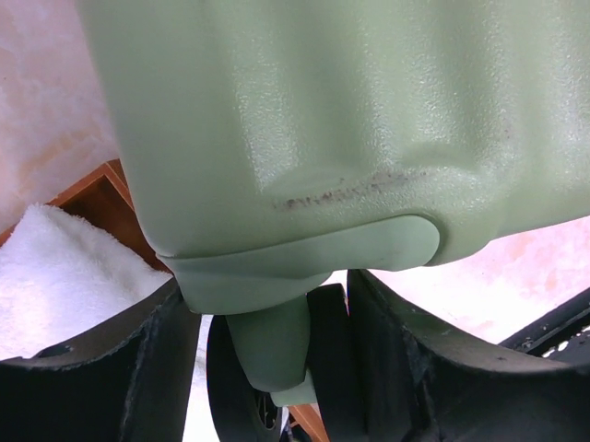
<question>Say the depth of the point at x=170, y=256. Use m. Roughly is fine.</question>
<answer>about 0.11 metres</answer>
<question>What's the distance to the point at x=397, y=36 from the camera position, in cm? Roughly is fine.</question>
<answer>about 10 centimetres</answer>
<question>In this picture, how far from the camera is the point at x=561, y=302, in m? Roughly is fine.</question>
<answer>about 0.41 metres</answer>
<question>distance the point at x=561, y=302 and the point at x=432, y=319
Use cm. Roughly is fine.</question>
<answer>about 40 centimetres</answer>
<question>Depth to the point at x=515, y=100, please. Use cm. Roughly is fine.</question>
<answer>about 11 centimetres</answer>
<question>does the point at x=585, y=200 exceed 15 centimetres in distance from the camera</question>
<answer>no</answer>
